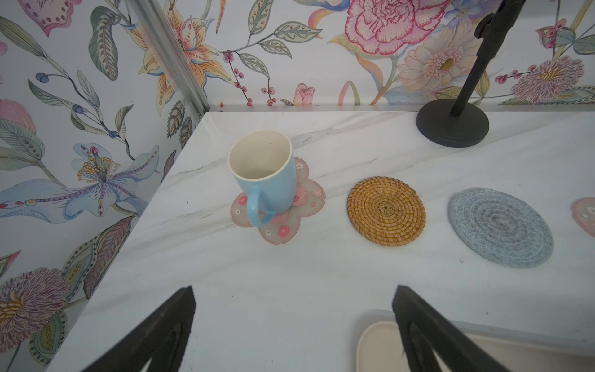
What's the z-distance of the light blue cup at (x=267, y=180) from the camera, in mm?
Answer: 241 millimetres
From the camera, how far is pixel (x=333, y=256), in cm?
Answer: 28.4 centimetres
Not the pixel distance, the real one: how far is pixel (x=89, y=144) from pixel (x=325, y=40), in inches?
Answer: 17.3 inches
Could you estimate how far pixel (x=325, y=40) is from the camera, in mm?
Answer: 399 millimetres
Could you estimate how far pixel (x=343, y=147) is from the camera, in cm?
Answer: 39.4 centimetres
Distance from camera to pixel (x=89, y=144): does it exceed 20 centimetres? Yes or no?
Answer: Yes
